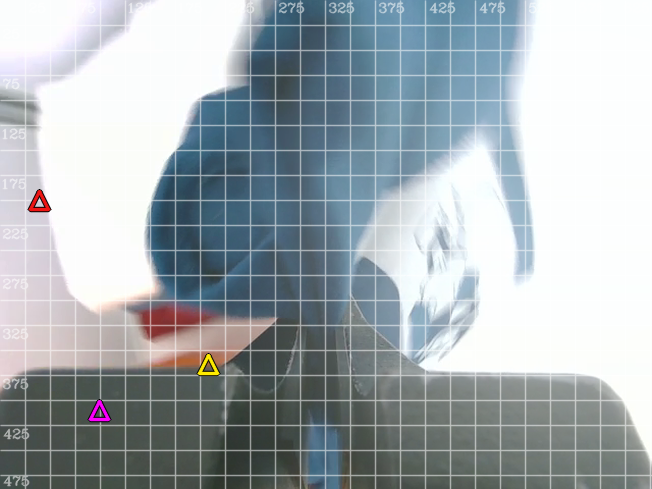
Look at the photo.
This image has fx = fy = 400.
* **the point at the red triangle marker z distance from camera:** 47 centimetres
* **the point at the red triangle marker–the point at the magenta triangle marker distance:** 55 centimetres
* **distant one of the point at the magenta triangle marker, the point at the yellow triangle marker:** The point at the yellow triangle marker
